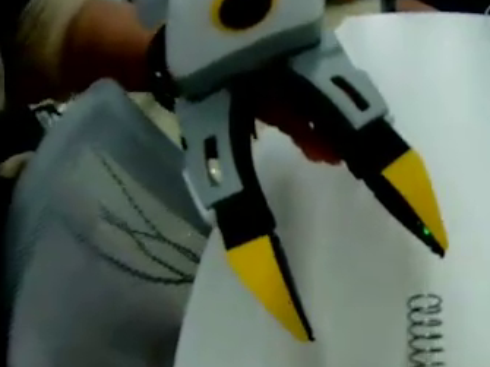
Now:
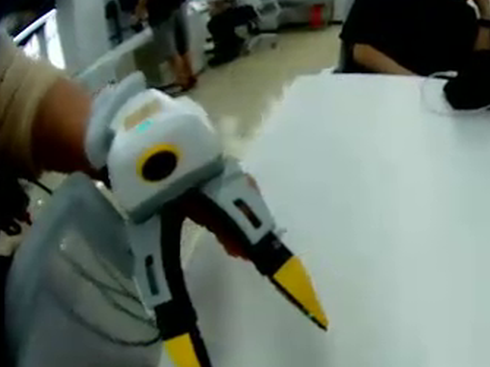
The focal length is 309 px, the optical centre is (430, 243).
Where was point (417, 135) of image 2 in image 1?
[487, 56]
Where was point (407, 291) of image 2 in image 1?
out of view
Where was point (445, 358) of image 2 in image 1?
out of view
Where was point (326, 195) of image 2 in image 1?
[399, 103]
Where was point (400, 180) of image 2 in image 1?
[479, 91]
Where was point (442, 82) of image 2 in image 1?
out of view
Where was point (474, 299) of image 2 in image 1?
out of view
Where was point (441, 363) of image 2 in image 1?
out of view
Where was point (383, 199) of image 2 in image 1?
[465, 106]
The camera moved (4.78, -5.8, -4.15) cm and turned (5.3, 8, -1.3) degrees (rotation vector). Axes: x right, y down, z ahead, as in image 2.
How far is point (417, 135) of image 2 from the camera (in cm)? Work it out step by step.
Same point in image 1: (487, 56)
Lens distortion: too large to triangulate
Depth ~ 42.2 cm
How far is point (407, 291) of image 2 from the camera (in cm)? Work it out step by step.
Same point in image 1: out of view, so can't triangulate
Depth ~ 26.7 cm
